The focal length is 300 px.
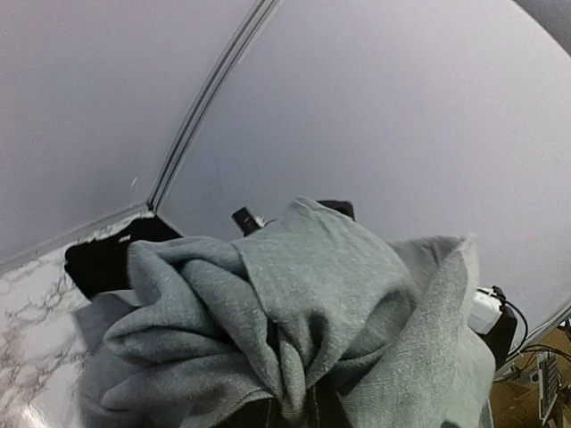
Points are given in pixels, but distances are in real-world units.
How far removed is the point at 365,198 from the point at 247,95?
351 mm

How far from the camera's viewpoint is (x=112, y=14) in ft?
1.01

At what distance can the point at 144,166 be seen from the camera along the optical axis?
664mm

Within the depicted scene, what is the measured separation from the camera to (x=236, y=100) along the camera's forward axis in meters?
0.66

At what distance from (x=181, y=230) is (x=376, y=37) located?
2.292 ft

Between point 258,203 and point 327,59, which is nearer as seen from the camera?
point 327,59

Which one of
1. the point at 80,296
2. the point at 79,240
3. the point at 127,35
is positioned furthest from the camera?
the point at 79,240

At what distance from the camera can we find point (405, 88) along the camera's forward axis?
53.2 centimetres

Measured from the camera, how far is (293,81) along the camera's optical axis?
23.67 inches

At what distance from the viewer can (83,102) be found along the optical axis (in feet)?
1.24

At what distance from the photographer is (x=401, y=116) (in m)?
0.55

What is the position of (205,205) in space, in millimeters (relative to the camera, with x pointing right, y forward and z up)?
(-224, 768, 38)

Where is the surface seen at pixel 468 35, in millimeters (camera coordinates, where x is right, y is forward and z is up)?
(356, 452, 370)

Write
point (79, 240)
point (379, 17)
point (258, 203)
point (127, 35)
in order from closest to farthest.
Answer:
point (127, 35), point (379, 17), point (79, 240), point (258, 203)

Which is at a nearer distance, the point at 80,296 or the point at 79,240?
the point at 80,296

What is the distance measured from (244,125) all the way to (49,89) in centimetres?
43.5

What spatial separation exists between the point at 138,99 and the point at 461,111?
2.066 ft

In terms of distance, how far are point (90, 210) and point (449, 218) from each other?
0.79 metres

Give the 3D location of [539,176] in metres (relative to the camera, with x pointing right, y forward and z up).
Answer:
(0.526, 0.483, 0.093)

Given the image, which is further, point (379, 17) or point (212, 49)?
point (212, 49)

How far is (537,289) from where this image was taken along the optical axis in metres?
0.54

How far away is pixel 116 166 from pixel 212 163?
0.24 meters

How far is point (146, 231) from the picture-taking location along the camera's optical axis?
2.173ft
